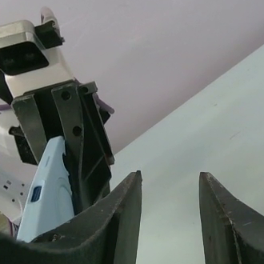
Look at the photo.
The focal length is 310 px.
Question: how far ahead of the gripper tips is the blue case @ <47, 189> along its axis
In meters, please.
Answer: 0.021

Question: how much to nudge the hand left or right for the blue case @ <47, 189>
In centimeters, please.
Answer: 7.9 left

